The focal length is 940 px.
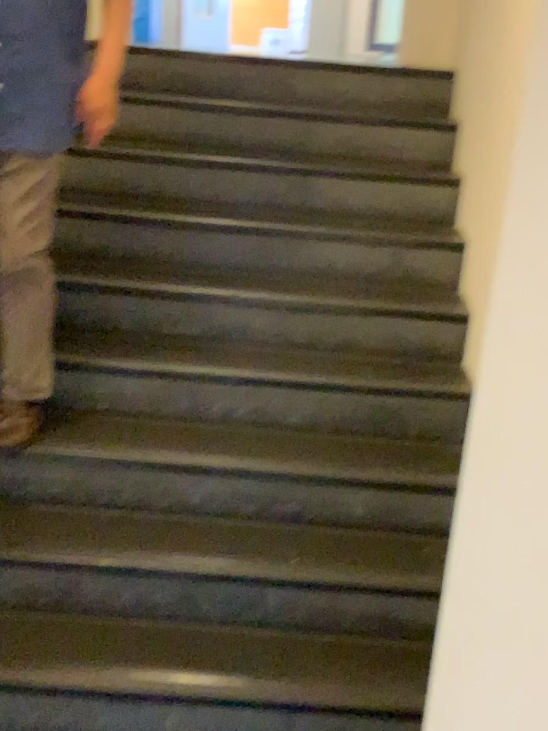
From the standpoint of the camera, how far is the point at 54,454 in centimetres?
257

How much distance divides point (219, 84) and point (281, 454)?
182 centimetres

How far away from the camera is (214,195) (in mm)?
3259

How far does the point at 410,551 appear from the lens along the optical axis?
2429 mm

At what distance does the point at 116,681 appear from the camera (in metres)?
2.13

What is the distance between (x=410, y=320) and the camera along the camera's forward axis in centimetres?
289

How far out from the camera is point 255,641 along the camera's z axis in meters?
2.29

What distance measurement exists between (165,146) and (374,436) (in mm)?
1441

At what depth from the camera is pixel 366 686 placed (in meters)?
2.14

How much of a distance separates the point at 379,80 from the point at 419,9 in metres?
0.66

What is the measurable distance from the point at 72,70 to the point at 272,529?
125cm

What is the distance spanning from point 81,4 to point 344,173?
125 cm

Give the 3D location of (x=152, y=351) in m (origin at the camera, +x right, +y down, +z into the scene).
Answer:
(-0.37, -0.04, 2.87)

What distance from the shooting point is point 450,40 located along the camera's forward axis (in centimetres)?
392

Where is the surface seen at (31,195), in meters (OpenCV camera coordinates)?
(-0.60, -0.42, 2.40)

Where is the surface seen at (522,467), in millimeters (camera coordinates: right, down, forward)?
(230, 95, 865)

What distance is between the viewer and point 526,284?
33.3 inches

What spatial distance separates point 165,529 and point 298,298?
91 cm
